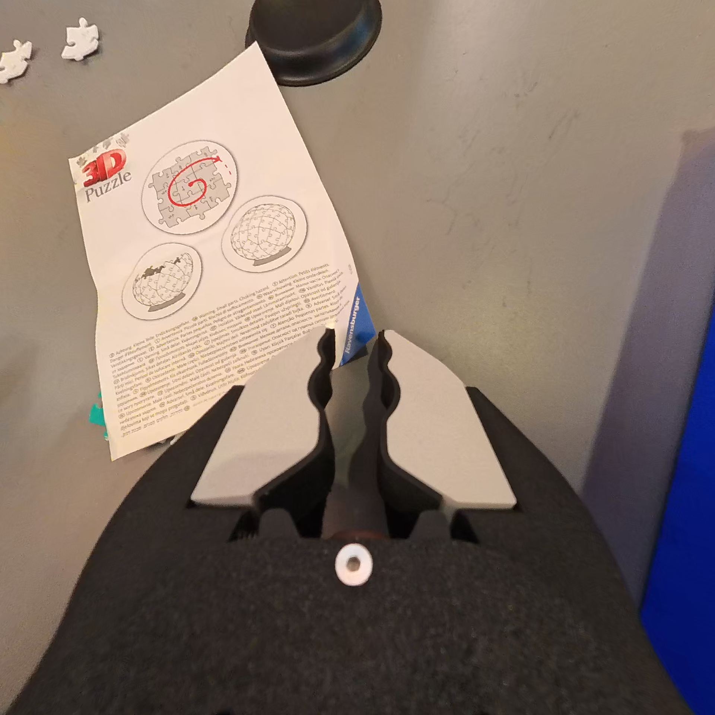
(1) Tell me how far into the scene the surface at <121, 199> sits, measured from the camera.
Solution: Roughly 191 millimeters.
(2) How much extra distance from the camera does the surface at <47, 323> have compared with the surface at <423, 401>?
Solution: Roughly 92 millimeters.
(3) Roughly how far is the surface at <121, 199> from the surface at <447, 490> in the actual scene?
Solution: Roughly 248 millimeters.
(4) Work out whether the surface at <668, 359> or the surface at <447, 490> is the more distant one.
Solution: The surface at <668, 359>.
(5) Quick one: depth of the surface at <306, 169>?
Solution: Roughly 175 millimeters.
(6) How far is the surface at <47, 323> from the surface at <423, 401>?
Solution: Roughly 228 millimeters.
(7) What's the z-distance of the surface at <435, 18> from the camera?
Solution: Roughly 185 millimeters.
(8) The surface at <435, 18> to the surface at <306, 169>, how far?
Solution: Roughly 126 millimeters.
